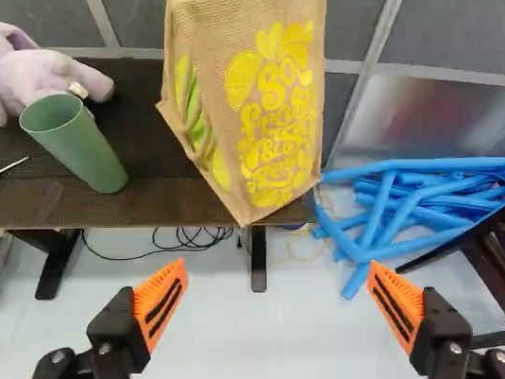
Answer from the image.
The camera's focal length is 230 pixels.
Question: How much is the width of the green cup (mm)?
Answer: 85 mm

